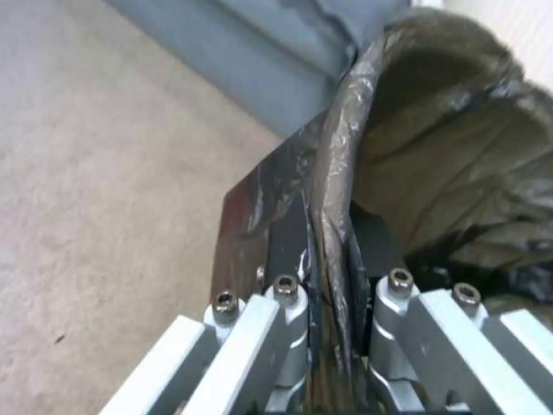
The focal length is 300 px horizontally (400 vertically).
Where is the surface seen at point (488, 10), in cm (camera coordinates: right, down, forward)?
(74.5, -51.8, 104.6)

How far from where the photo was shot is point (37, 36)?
772 millimetres

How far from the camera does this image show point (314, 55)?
599 mm

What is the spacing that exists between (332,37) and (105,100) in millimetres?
511

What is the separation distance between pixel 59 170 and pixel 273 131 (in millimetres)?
453

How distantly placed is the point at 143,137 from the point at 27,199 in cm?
22.3

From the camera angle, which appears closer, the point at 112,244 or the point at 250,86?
the point at 112,244

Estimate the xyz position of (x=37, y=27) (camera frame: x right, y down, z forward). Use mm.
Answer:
(-610, -344, 792)

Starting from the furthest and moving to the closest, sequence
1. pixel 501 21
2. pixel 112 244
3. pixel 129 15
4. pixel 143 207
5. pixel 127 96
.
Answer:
pixel 501 21
pixel 129 15
pixel 127 96
pixel 143 207
pixel 112 244

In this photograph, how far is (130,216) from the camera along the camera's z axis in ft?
1.788

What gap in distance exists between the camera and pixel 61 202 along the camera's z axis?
0.528 m

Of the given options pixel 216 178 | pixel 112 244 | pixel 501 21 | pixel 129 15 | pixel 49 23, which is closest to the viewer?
pixel 112 244

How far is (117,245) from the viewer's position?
508 millimetres

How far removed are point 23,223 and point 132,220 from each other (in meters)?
0.159

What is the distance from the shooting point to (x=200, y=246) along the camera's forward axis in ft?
1.789

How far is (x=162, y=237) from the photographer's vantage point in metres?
0.536

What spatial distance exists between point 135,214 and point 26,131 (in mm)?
267

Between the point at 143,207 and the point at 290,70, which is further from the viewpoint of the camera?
the point at 290,70

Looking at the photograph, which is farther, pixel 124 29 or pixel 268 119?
pixel 124 29

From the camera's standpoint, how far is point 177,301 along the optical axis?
477 millimetres

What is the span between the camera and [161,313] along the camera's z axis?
0.461 meters

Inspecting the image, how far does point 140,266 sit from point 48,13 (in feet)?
2.320

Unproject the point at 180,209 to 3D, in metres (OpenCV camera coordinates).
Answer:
(-0.180, 0.004, 0.580)
